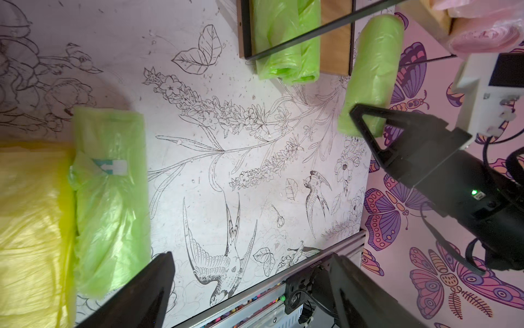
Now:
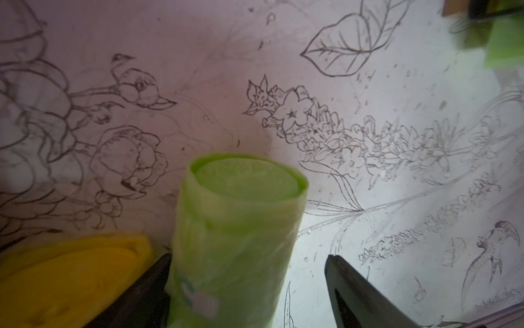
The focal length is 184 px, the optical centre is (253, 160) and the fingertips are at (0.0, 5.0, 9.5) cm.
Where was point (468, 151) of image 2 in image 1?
[276, 124]
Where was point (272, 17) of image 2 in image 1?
[154, 42]
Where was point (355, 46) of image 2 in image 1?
[199, 62]
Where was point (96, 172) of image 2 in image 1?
[48, 101]
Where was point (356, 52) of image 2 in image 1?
[200, 64]
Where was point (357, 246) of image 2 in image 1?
[226, 176]
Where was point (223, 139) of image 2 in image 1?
[131, 95]
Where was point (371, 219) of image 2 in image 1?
[231, 157]
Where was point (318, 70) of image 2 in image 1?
[182, 69]
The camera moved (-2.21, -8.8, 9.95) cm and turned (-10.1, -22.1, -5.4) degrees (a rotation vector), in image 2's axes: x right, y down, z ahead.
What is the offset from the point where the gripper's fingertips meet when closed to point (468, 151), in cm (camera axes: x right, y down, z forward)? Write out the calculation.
In image 1: (276, 124)
Lens distortion: small
Without the rotation = (276, 124) rotated by (10.1, 22.1, 5.4) degrees = (366, 87)
Shift in x = 366 − 468 = -102 px
Pixels from centre = 366 − 253 = 113 px
Depth = (focal length × move right − pixels from centre × move ahead) ÷ shift = (184 × (-2.21) − 113 × 9.95) ÷ (-102) = (-406.64 − 1124.35) ÷ (-102) = -1530.99 ÷ (-102) = 15.0 cm
Right of the camera = (x − centre x) × depth ÷ focal length = (468 − 253) × 15.0 ÷ 184 = 17.5 cm
Down from the camera = (y − centre y) × depth ÷ focal length = (151 − 160) × 15.0 ÷ 184 = -0.7 cm
From the fingertips = (right, down, depth) − fingertips = (17.5, -0.7, 15.0) − (0.0, 5.0, 9.5) = (17.5, -5.7, 5.5) cm
Between the fingers? no
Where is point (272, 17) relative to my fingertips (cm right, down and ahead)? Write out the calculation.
In image 1: (154, 42)
Lens distortion: small
Without the rotation = (154, 42) rotated by (10.1, 22.1, 5.4) degrees = (239, 2)
Shift in x = 239 − 272 = -33 px
Pixels from centre = 239 − 253 = -14 px
Depth = (focal length × move right − pixels from centre × move ahead) ÷ shift = (184 × (-2.21) − (-14) × 9.95) ÷ (-33) = (-406.64 − (-139.3)) ÷ (-33) = -267.34 ÷ (-33) = 8.1 cm
Right of the camera ≈ 0.8 cm
Down from the camera ≈ -5.9 cm
From the fingertips = (right, down, depth) − fingertips = (0.8, -5.9, 8.1) − (0.0, 5.0, 9.5) = (0.8, -10.9, -1.4) cm
Between the fingers? no
